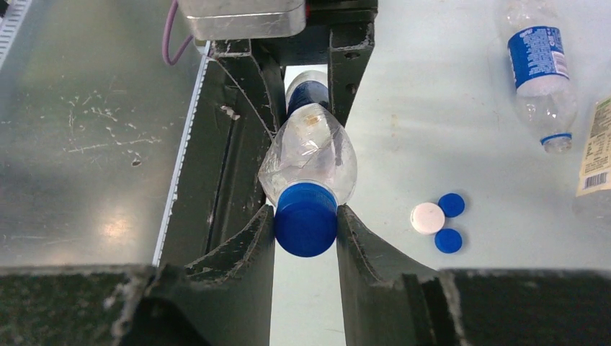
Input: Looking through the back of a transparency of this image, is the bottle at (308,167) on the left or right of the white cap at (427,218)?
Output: right
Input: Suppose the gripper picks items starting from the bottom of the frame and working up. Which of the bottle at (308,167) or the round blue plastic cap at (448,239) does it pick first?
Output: the round blue plastic cap
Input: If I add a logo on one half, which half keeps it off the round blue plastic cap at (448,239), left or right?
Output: left
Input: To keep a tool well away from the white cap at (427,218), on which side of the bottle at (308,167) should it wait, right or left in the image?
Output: left
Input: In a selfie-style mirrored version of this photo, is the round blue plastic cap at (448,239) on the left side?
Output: yes
